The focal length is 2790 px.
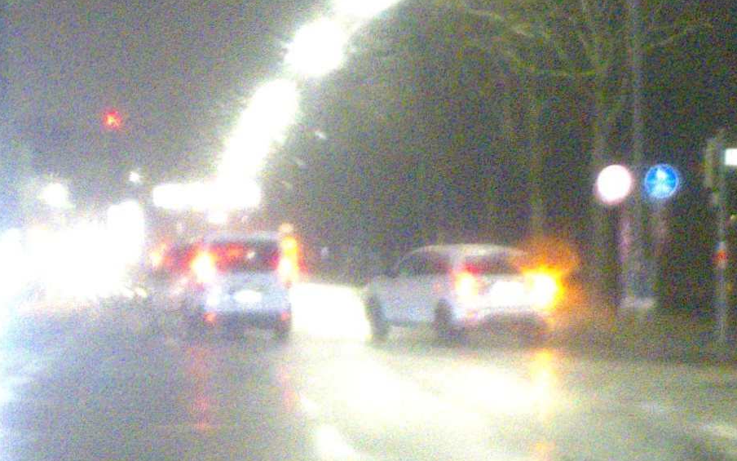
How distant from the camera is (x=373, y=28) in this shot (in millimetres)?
76974

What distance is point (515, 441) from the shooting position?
22.3 m

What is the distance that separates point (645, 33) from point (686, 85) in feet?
4.09

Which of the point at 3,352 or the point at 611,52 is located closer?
the point at 3,352

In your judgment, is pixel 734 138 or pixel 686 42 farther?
pixel 686 42

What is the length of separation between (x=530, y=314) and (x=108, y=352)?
6948mm

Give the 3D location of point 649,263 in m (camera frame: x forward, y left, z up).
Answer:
(53.19, -5.31, -0.62)

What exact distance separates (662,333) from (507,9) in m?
10.3

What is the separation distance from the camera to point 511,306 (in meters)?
44.5

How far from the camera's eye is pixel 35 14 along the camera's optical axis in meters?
45.3

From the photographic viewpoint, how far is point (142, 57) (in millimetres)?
42012

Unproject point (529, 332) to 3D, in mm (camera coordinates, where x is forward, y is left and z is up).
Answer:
(44731, -2560, -1611)

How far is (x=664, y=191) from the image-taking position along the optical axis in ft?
174

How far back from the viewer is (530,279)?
147 feet

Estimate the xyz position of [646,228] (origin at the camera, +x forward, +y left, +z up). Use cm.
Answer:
(5318, -526, 5)

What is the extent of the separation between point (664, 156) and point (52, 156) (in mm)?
13257

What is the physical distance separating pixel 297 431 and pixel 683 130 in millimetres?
30960

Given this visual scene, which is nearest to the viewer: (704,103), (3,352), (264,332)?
(3,352)

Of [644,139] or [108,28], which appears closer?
[108,28]

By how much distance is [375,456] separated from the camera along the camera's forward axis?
2051cm

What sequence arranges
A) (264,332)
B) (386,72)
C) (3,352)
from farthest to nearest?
(386,72) > (264,332) > (3,352)

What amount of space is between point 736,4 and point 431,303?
10256mm

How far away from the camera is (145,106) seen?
42.1m
